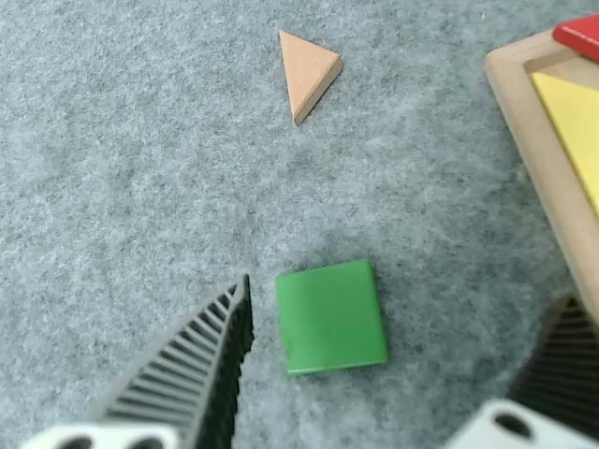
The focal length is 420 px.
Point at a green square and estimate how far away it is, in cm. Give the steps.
Location: (329, 315)
Opposite edges: (320, 268), (339, 369)
Span in the image = √((339 − 320)² + (369 − 268)²) = 103 px
Physical span ≈ 3.5 cm
Distance from the camera = focal length × physical span ÷ span in the image = 420 × 3.5 ÷ 103 = 14.3 cm
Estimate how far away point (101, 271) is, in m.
0.188
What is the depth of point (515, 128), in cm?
14.4
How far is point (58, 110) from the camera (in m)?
0.220
